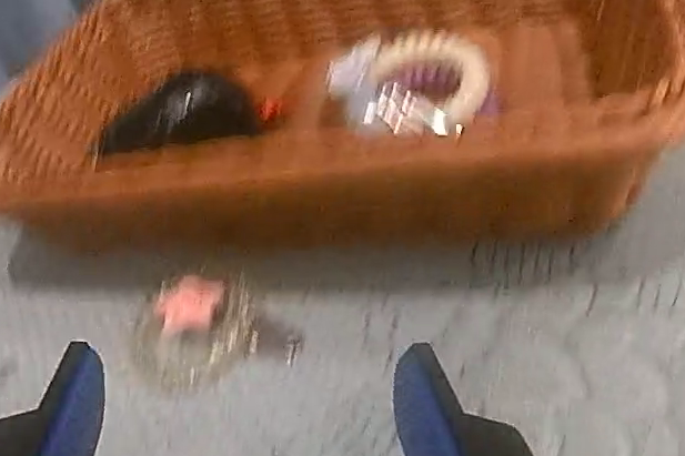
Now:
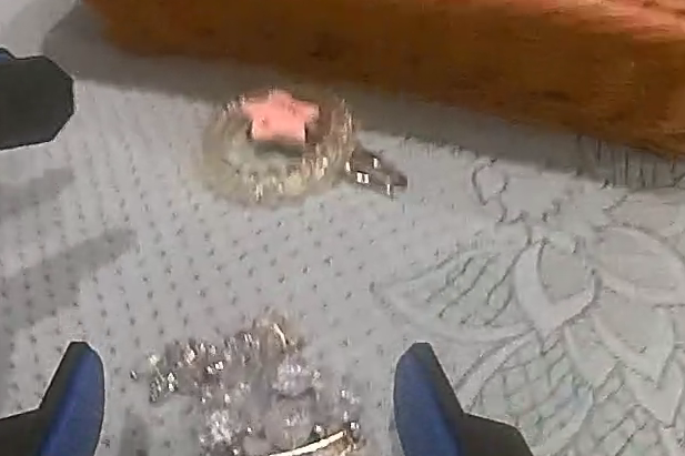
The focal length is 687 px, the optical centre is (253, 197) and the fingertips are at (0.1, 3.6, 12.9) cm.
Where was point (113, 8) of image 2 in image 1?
[48, 226]
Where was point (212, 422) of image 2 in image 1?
out of view
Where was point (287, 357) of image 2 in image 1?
out of view
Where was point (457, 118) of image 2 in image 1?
[353, 261]
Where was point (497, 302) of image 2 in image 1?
[383, 444]
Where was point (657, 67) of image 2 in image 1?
[498, 184]
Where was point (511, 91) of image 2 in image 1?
[391, 229]
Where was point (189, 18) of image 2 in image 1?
[106, 228]
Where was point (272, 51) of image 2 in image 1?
[179, 241]
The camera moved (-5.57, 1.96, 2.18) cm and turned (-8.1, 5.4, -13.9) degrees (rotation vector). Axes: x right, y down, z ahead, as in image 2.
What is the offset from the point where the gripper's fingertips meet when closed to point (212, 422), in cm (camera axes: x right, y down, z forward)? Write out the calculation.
Same point in image 1: out of view, so can't triangulate
Depth ≈ 14.5 cm
Right of the camera ≈ -0.9 cm
Down from the camera ≈ 5.0 cm
Offset = (right, down, depth) - fingertips = (-0.9, 5.0, 14.5) - (0.1, 3.6, 12.9) = (-1.0, 1.4, 1.6) cm
Would closing now pinch that exact spot? maybe
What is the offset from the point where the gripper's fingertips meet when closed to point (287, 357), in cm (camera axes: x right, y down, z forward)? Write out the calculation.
Same point in image 1: out of view, so can't triangulate
Depth ≈ 15.5 cm
Right of the camera = (x - centre x) * depth / focal length = (287 - 253) * 15.5 / 687 = 0.8 cm
Down from the camera = (y - centre y) * depth / focal length = (357 - 197) * 15.5 / 687 = 3.6 cm
Offset = (right, down, depth) - fingertips = (0.8, 3.6, 15.5) - (0.1, 3.6, 12.9) = (0.7, 0.0, 2.6) cm
Would closing now pinch that exact spot? no
